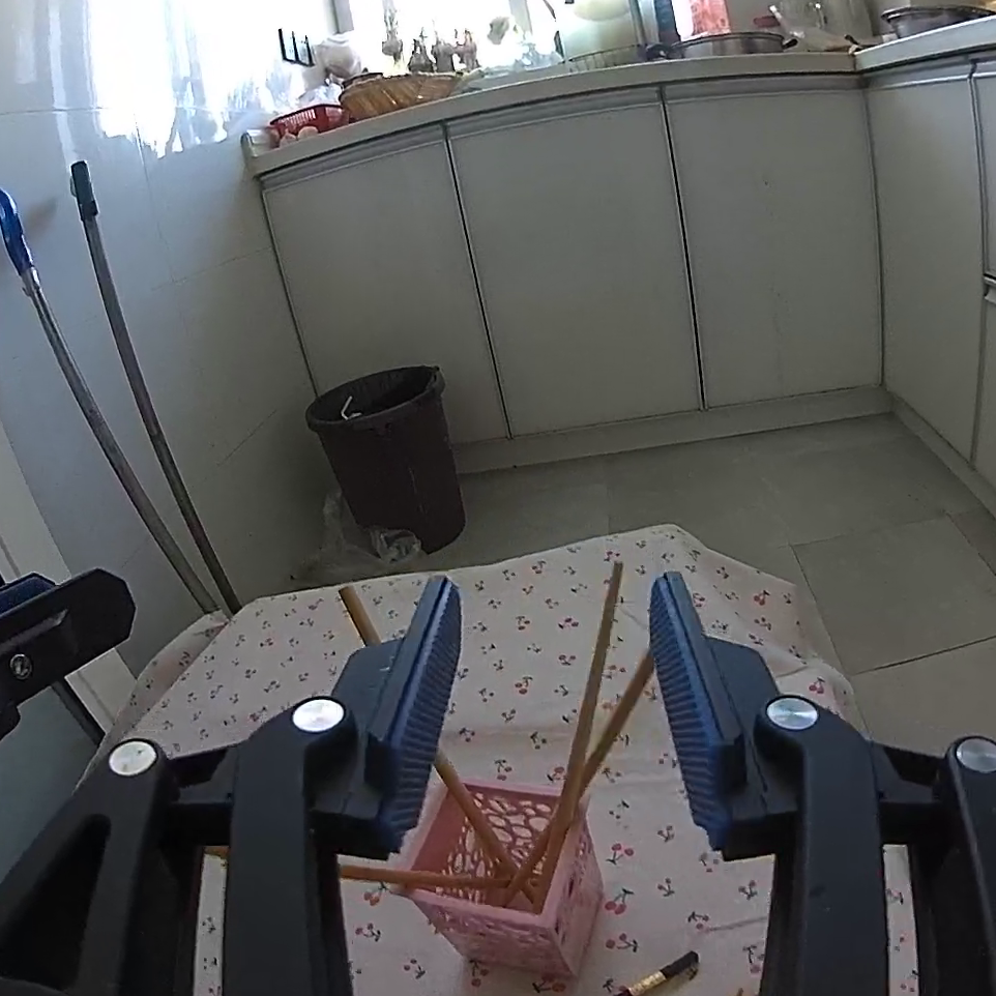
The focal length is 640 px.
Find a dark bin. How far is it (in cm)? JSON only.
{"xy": [381, 429], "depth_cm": 101.7}
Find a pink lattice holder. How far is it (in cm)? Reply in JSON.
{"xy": [543, 942], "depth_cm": 22.8}
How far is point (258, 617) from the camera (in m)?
0.615
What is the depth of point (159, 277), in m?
0.816
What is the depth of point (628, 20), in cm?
130.4
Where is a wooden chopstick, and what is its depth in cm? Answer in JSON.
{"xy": [496, 854], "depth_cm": 27.4}
